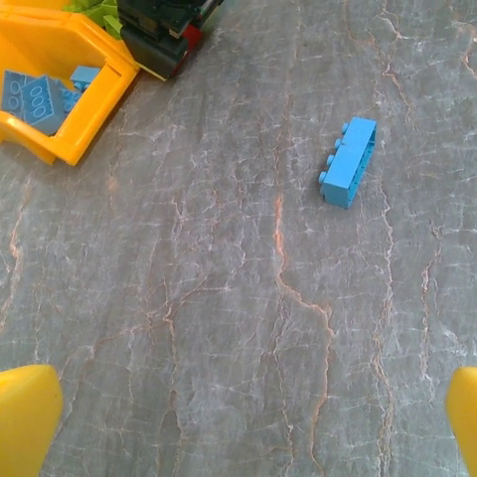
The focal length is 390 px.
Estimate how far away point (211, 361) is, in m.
0.286
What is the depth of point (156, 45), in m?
0.359
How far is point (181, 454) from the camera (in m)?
0.264
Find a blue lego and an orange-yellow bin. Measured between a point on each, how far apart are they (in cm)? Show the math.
Blue lego: pixel (44, 111), depth ≈ 37.7 cm
Orange-yellow bin: pixel (48, 42), depth ≈ 40.5 cm
Difference across the image ≈ 8.3 cm
Depth difference = 40.5 − 37.7 = 2.8 cm
Distance = √(difference across the image² + depth difference²) = √(8.3² + 2.8²) = 8.8 cm
